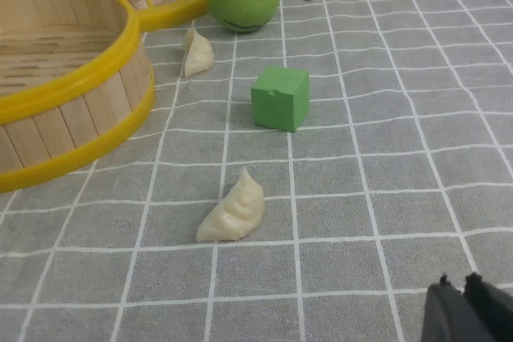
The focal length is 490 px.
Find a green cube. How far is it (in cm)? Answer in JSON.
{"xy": [281, 86], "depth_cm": 36.0}
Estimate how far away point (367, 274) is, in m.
0.272
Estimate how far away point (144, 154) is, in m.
0.364
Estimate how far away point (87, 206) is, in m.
0.328
